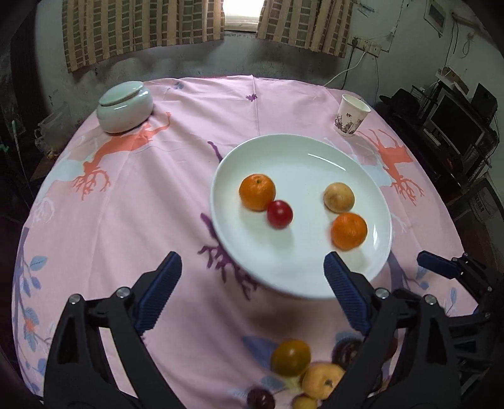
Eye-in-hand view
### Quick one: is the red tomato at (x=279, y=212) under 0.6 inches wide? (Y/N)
N.

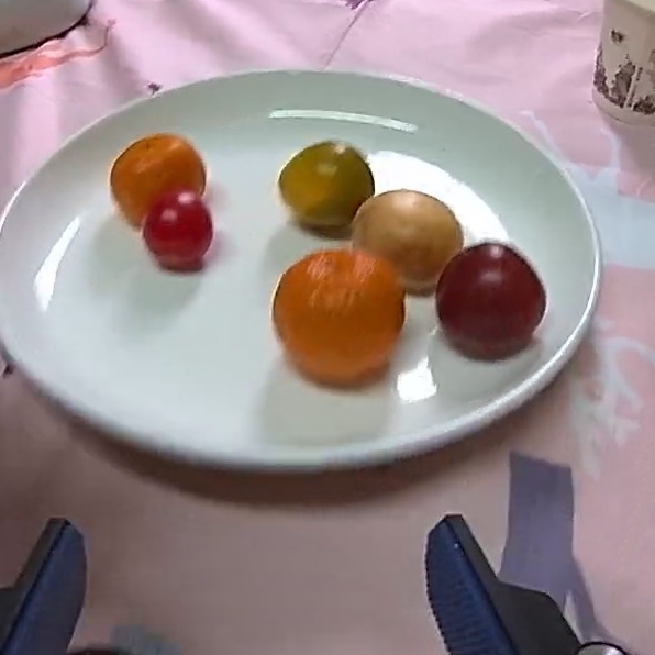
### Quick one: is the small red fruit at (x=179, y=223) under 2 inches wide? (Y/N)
Y.

